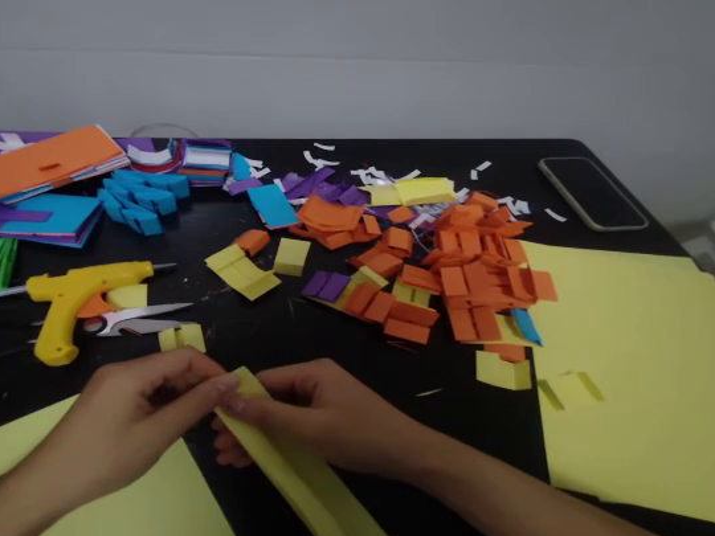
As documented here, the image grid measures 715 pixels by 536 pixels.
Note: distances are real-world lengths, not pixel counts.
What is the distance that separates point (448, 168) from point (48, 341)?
20.06 inches

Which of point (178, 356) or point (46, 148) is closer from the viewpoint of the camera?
point (178, 356)

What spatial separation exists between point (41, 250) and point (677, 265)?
2.259ft

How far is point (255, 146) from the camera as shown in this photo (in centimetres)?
50.1

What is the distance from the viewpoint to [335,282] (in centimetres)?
40.5

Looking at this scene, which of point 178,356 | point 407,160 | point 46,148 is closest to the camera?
point 178,356

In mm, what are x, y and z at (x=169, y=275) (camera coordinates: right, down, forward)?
(-182, 11, 384)

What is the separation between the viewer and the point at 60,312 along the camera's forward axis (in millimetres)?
302

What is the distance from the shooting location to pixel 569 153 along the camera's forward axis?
0.63 meters

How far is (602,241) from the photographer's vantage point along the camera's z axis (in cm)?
55.7

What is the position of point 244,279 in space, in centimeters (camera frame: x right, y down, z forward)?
(-10.9, 1.4, 39.4)

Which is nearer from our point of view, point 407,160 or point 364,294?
point 364,294

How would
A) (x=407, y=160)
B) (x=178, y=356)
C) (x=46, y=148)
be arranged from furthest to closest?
(x=407, y=160)
(x=46, y=148)
(x=178, y=356)

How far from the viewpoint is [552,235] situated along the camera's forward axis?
54.6 cm

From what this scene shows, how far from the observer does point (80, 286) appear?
0.32 meters

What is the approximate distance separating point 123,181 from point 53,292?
164 mm

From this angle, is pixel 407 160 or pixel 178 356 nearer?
pixel 178 356

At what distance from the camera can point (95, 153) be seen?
0.39 metres

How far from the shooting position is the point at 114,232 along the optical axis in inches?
16.23

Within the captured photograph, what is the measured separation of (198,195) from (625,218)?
0.51 meters

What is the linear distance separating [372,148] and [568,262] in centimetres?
29.1

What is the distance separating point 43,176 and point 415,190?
397 mm

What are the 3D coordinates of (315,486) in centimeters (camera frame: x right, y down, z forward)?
(-3.0, 18.0, 28.8)
